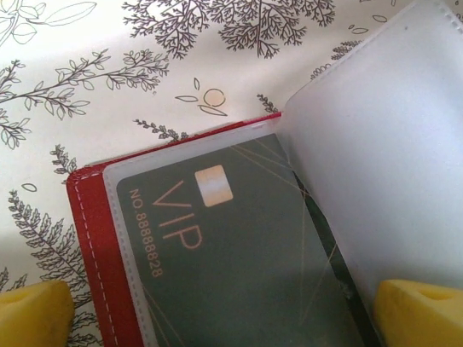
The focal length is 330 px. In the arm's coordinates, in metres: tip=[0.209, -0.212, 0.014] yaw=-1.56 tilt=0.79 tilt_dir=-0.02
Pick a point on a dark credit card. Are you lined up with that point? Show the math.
Dark credit card: at (235, 257)
Going straight down, the gripper lands at: (236, 294)
Error right in the image ~ -0.001 m
Error up in the image ~ 0.010 m
Image right, in the arm's axes = (cos(yaw), sin(yaw)) = (cos(-1.56), sin(-1.56)) = (0.011, -1.000)
Image up, in the arm's axes = (-sin(yaw), cos(yaw)) = (1.000, 0.011)
Move = error right * image right + error up * image up = -0.001 * (0.011, -1.000) + 0.010 * (1.000, 0.011) = (0.010, 0.001) m
New position = tip + move = (0.209, -0.212) + (0.010, 0.001) = (0.219, -0.211) m
Distance to move = sqrt(0.010**2 + 0.001**2) = 0.010 m
Lined up (within 0.02 m)? 0.010 < 0.02, so yes
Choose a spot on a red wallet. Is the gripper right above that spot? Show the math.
Red wallet: at (95, 232)
Going straight down, the gripper lands at: (236, 294)
Error right in the image ~ -0.042 m
Error up in the image ~ 0.018 m
Image right, in the arm's axes = (cos(yaw), sin(yaw)) = (cos(-1.56), sin(-1.56)) = (0.011, -1.000)
Image up, in the arm's axes = (-sin(yaw), cos(yaw)) = (1.000, 0.011)
Move = error right * image right + error up * image up = -0.042 * (0.011, -1.000) + 0.018 * (1.000, 0.011) = (0.018, 0.042) m
New position = tip + move = (0.209, -0.212) + (0.018, 0.042) = (0.227, -0.170) m
Distance to move = sqrt(0.018**2 + 0.042**2) = 0.046 m
Lined up (within 0.02 m)? 0.046 >= 0.02, so no
